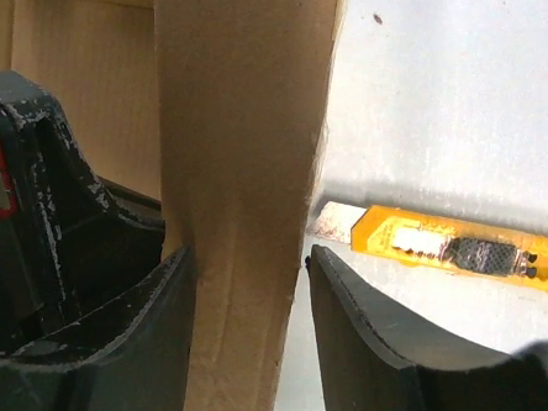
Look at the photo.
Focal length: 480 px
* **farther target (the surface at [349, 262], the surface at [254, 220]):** the surface at [349, 262]
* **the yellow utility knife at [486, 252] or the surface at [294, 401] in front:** the yellow utility knife at [486, 252]
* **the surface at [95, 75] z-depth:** 214mm
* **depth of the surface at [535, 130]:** 205mm
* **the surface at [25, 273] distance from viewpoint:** 108mm
